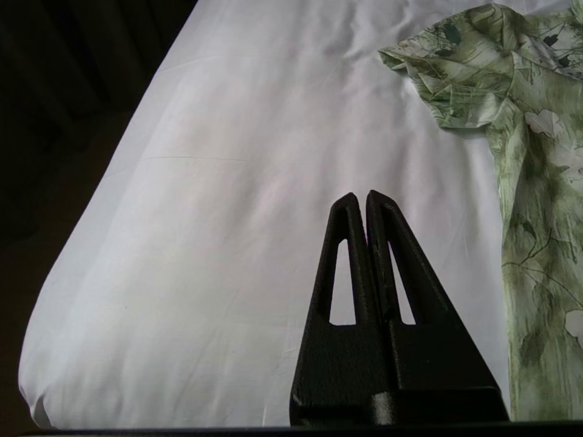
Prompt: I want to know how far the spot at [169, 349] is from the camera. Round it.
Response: About 11 in.

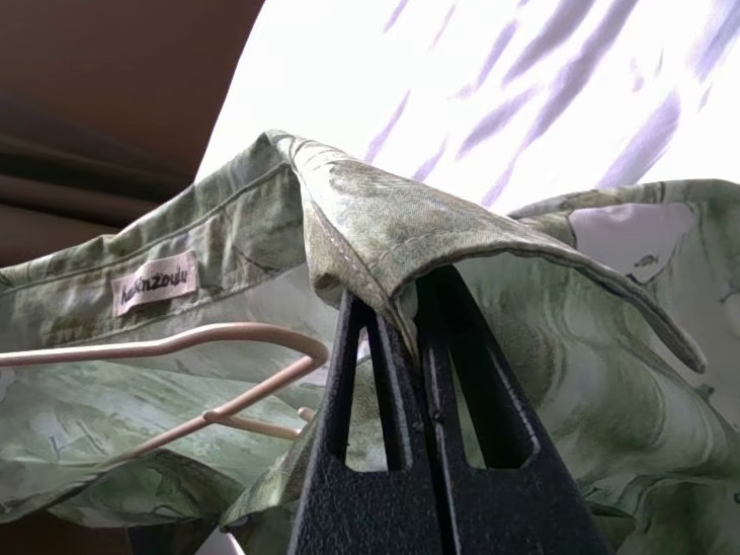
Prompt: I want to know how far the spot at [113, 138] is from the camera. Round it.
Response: About 53 in.

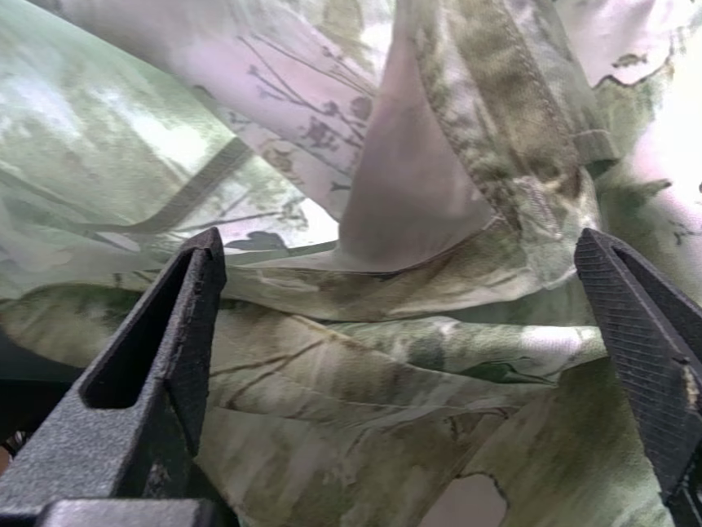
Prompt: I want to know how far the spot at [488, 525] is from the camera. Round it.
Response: About 7 in.

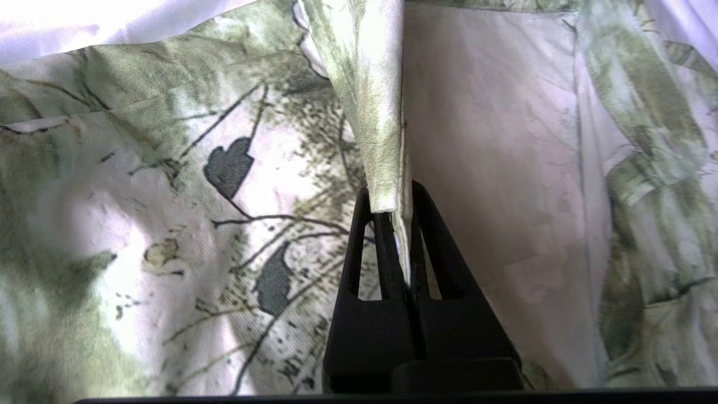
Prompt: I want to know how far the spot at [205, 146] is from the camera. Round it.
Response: About 6 in.

